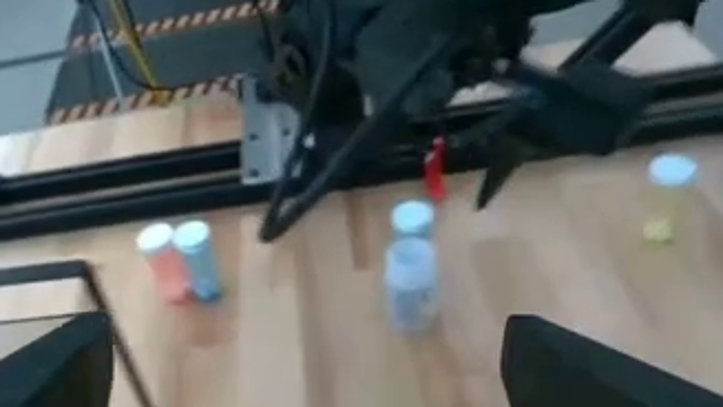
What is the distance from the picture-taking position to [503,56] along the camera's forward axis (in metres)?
0.383

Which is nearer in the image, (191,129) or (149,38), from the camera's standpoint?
(191,129)

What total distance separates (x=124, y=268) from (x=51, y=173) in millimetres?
155

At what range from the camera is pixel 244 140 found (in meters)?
0.646

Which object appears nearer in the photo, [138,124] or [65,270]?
[65,270]

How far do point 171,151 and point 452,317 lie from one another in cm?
31.3

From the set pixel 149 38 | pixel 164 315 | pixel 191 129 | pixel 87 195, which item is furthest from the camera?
pixel 149 38

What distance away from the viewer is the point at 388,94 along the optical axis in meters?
0.346

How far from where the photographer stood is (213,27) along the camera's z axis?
262.9 cm

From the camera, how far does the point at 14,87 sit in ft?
8.318

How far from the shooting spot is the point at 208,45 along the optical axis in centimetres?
252.7

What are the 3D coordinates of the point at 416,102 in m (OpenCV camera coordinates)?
(0.024, -0.047, 0.342)

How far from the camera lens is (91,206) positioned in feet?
1.983

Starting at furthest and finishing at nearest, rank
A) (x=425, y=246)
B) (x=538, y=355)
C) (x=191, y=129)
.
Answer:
(x=191, y=129) > (x=425, y=246) > (x=538, y=355)

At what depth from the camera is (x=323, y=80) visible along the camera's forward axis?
52.8 cm

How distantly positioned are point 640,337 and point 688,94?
0.266 m

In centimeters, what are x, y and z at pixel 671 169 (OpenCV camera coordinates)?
(20.0, -2.2, 50.9)

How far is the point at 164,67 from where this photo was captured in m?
2.437

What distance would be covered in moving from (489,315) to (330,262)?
0.407 ft

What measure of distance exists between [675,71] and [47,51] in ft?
8.570

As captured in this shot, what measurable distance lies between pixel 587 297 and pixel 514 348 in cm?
42.1

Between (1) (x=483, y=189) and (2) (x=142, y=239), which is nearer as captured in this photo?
(1) (x=483, y=189)

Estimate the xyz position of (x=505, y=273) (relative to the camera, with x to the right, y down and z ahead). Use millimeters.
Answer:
(99, 49, 529)
